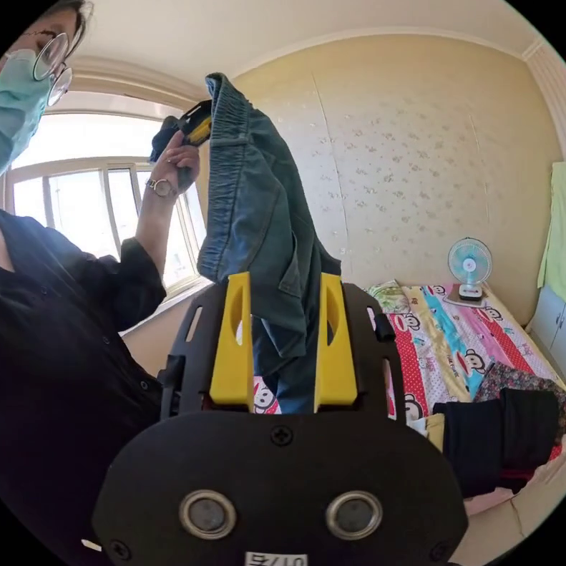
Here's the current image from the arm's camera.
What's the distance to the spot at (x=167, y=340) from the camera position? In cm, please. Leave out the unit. 134.6
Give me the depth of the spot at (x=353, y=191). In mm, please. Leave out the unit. 1435
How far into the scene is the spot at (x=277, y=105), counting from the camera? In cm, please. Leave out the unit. 136.5
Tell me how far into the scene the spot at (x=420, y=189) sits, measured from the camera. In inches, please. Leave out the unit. 47.3
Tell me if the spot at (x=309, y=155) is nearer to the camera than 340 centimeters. Yes.
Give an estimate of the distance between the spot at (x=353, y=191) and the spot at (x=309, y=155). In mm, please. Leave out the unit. 469
